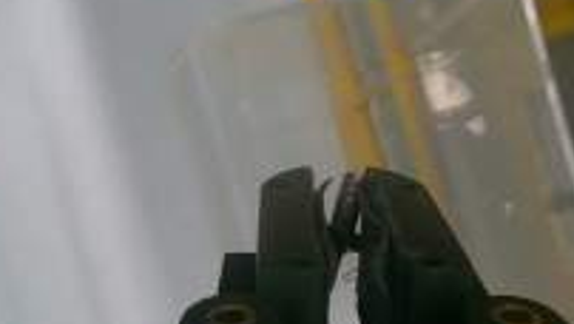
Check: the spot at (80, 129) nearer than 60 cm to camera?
yes
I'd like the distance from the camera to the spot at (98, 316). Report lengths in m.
I'd estimate 0.399 m.
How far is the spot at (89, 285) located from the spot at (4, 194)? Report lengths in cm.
I'd say 8.0 cm.
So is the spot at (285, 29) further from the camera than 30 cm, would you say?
no
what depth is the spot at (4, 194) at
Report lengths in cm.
39.7 cm or so.
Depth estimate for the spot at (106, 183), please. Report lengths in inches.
16.0 in from the camera.
